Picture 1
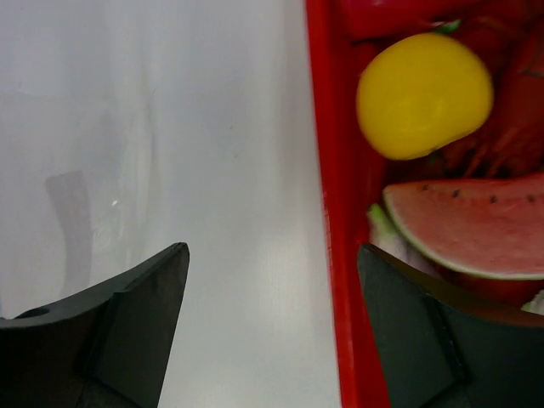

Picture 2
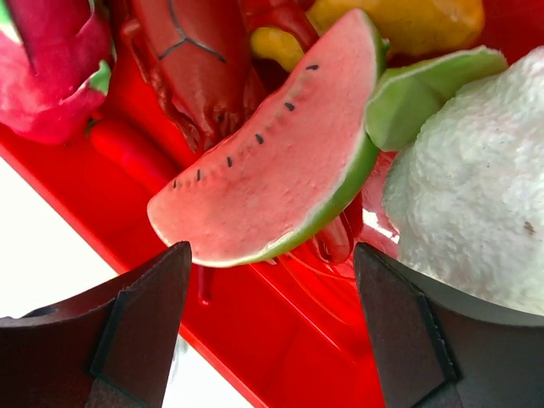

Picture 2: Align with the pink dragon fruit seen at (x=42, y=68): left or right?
Left.
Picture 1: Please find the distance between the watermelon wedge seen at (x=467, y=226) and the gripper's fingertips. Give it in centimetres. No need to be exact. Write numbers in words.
Fourteen centimetres.
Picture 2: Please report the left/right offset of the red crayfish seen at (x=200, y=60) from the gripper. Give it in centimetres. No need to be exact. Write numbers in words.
Left: three centimetres.
